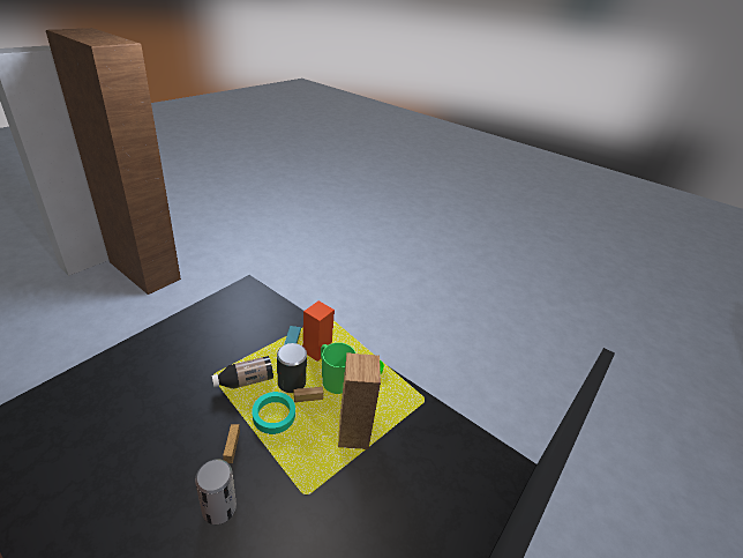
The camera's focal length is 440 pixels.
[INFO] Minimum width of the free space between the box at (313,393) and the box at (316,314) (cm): 10.6 centimetres
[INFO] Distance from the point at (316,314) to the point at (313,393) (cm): 19.6 centimetres
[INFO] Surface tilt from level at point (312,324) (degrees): 89 deg
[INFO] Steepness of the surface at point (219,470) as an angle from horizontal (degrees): 0 deg
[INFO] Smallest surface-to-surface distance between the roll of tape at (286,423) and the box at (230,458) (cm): 3.6 centimetres
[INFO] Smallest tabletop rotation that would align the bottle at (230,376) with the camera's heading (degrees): 60 deg
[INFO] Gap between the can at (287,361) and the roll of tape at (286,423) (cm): 1.8 centimetres
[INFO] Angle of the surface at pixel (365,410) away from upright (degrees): 0 deg
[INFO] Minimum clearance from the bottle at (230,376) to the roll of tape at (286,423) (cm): 4.3 centimetres
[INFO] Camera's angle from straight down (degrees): 54 deg
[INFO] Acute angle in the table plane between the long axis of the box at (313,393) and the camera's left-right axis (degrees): 13 deg
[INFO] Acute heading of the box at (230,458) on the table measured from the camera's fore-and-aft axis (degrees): 7 deg
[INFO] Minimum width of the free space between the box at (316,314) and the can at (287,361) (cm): 6.1 centimetres
